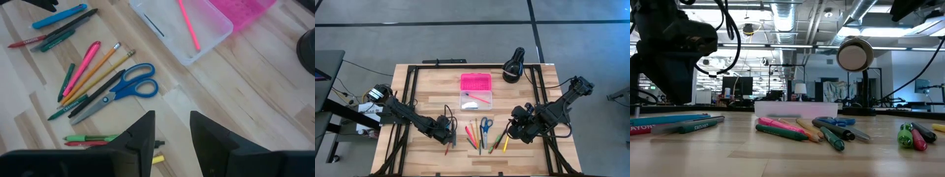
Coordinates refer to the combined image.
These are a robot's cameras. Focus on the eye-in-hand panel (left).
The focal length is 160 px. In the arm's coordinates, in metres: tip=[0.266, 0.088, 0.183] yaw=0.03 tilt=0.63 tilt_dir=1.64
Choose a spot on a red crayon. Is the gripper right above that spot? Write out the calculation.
Red crayon: at (24, 42)
Where the gripper would land: (166, 127)
Offset right in the image: about -0.328 m
Offset up in the image: about 0.193 m
Image right, in the arm's axes = (cos(yaw), sin(yaw)) = (cos(0.03), sin(0.03)) = (1.000, 0.030)
Image up, in the arm's axes = (-sin(yaw), cos(yaw)) = (-0.030, 1.000)
Move = offset right * image right + offset up * image up = -0.328 * (1.000, 0.030) + 0.193 * (-0.030, 1.000) = (-0.334, 0.183) m
New position = tip + move = (0.266, 0.088) + (-0.334, 0.183) = (-0.068, 0.271) m
Length of the move = sqrt((-0.334)^2 + 0.183^2) = 0.381 m
Lined up (within 0.02 m)? 0.381 >= 0.02, so no
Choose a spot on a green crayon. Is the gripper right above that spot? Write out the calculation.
Green crayon: at (66, 109)
Where the gripper would land: (166, 127)
Offset right in the image: about -0.199 m
Offset up in the image: about 0.035 m
Image right, in the arm's axes = (cos(yaw), sin(yaw)) = (cos(0.03), sin(0.03)) = (1.000, 0.030)
Image up, in the arm's axes = (-sin(yaw), cos(yaw)) = (-0.030, 1.000)
Move = offset right * image right + offset up * image up = -0.199 * (1.000, 0.030) + 0.035 * (-0.030, 1.000) = (-0.200, 0.029) m
New position = tip + move = (0.266, 0.088) + (-0.200, 0.029) = (0.066, 0.117) m
Length of the move = sqrt((-0.200)^2 + 0.029^2) = 0.202 m
Lined up (within 0.02 m)? 0.202 >= 0.02, so no
